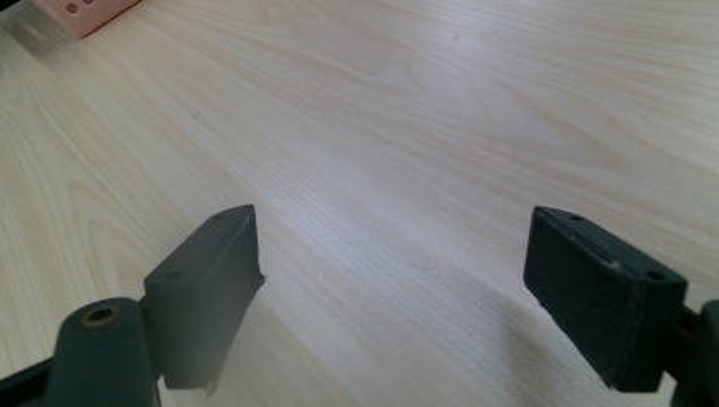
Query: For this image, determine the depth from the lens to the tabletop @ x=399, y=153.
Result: Around 17.4 cm.
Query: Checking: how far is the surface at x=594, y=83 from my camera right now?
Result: Around 16.9 cm.
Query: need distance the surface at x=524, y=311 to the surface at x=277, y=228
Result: Around 10.5 cm.
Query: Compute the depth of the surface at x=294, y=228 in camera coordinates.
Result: Around 16.4 cm.
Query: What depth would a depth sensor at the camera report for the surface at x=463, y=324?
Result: Around 12.7 cm.
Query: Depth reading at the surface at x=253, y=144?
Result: Around 20.0 cm.
